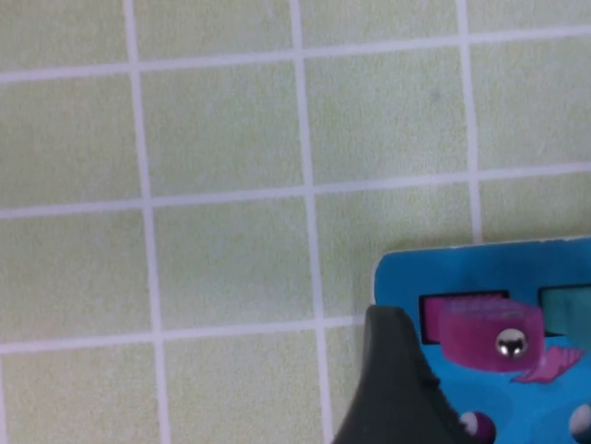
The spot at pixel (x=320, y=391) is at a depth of 16.7cm.
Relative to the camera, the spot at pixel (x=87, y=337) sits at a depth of 17.0cm.
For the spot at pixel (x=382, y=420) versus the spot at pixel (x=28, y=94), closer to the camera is the spot at pixel (x=382, y=420).
